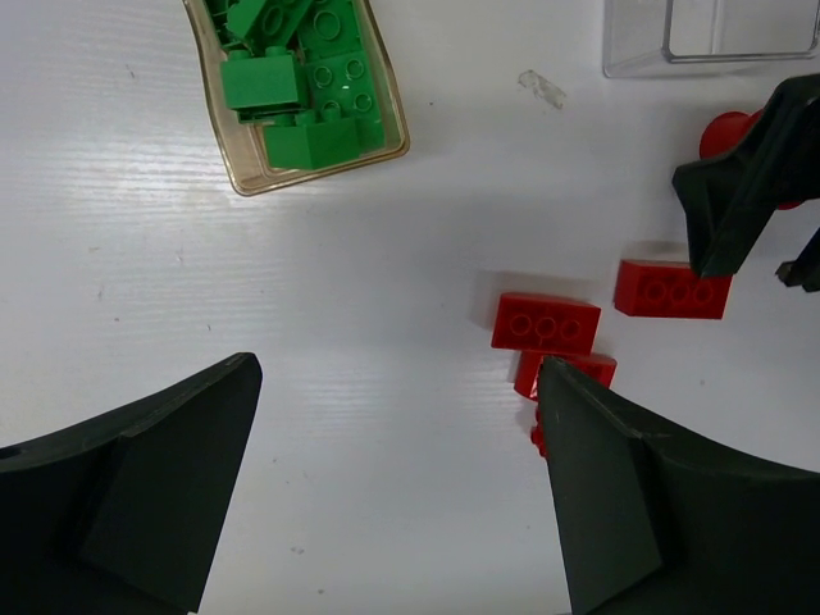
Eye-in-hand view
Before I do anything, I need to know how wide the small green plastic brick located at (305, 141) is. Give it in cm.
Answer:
2.6 cm
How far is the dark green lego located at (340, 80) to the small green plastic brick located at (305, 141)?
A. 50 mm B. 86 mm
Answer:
A.
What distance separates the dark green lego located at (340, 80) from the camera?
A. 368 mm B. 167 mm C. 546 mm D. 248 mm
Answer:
D.
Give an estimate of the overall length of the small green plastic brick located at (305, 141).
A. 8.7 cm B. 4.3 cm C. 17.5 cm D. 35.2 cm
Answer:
B.
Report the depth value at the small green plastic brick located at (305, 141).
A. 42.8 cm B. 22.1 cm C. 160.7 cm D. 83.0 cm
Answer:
B.
